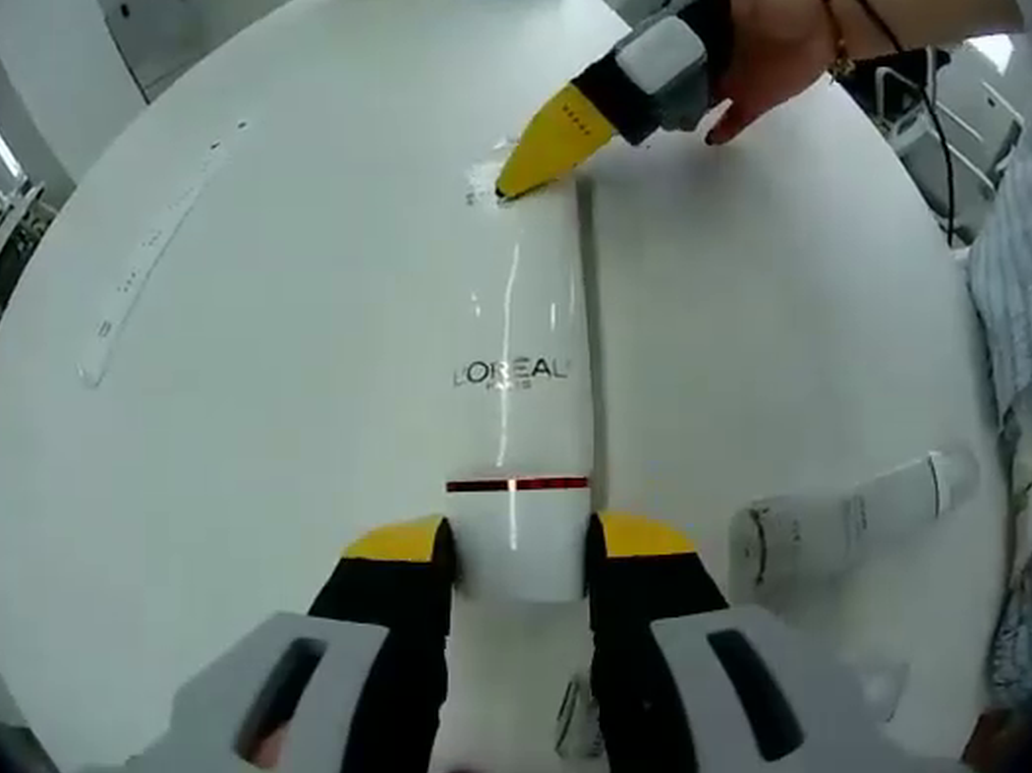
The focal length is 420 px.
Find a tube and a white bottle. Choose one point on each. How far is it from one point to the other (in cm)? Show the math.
Tube: at (517, 488), depth ≈ 10.2 cm
White bottle: at (789, 537), depth ≈ 10.9 cm
Difference across the image ≈ 10.4 cm
Depth difference = 10.9 - 10.2 = 0.7 cm
Total distance = √(difference across the image² + depth difference²) = √(10.4² + 0.7²) = 10.4 cm
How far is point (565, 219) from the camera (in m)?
0.155
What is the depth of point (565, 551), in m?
0.096
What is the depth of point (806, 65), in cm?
12.4
